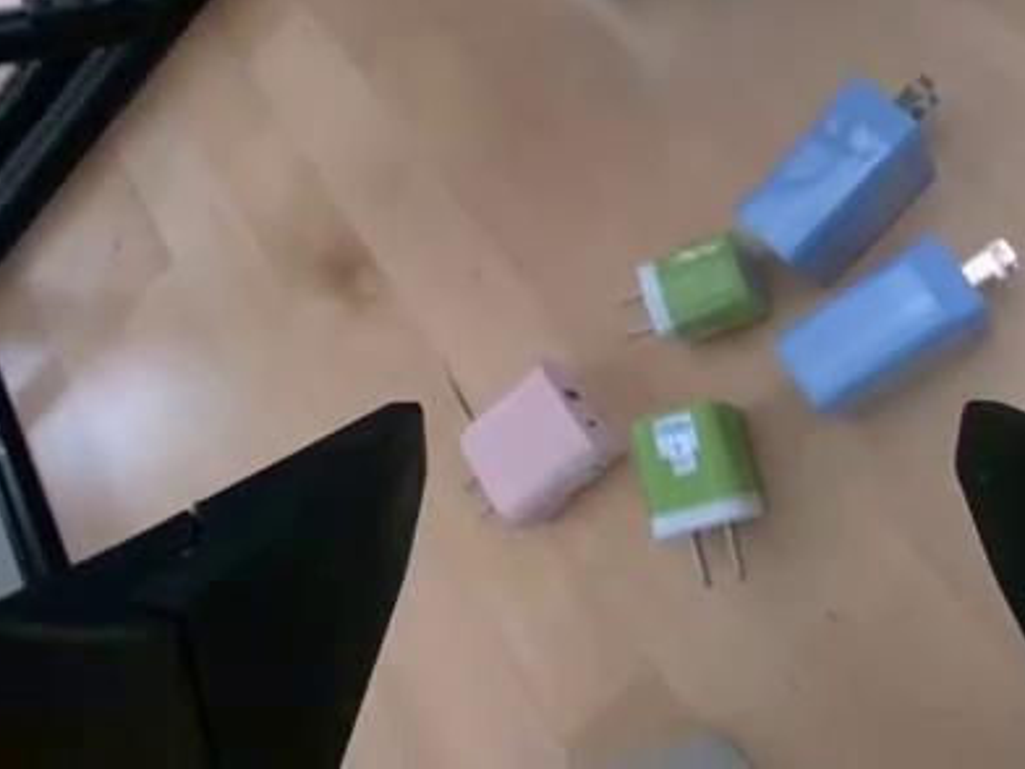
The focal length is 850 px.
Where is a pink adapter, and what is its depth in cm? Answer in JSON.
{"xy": [542, 443], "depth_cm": 29.7}
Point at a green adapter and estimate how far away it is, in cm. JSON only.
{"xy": [694, 459], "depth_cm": 26.6}
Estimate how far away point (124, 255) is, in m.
0.46
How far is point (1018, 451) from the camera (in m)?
0.09
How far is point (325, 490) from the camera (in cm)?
7.9
